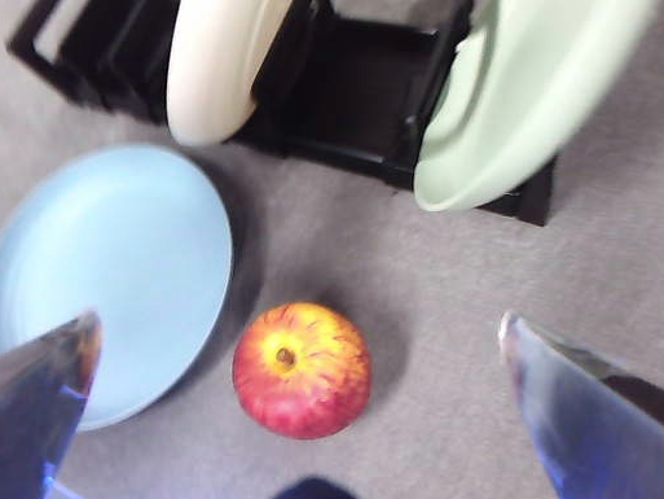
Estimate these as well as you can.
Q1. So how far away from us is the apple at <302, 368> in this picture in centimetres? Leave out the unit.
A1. 29.4

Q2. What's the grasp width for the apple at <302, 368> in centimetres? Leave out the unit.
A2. 7.2

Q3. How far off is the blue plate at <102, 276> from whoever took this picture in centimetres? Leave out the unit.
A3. 42.5

